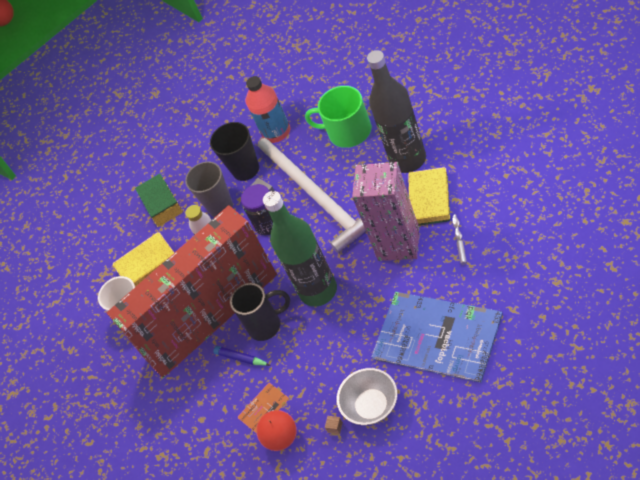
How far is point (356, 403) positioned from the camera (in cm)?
195.0

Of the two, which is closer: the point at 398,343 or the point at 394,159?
the point at 398,343

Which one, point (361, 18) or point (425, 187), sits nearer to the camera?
point (425, 187)

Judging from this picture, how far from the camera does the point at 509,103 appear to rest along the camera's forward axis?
2.239m

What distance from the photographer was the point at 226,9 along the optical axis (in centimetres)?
261.7

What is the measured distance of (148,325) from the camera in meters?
1.977

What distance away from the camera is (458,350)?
1.950 m

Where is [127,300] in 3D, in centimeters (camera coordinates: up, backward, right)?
(-10.8, -197.6, -34.4)

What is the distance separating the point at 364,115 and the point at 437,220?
287 millimetres

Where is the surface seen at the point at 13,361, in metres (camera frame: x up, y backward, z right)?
(-0.242, -2.204, -0.610)

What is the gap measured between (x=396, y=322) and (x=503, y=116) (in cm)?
50.5

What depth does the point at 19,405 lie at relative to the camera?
2.141 meters

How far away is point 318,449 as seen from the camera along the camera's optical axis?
1925 mm

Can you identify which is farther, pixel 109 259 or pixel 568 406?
pixel 109 259

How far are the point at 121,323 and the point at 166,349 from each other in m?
0.130

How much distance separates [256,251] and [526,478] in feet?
2.107

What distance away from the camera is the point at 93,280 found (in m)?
2.266
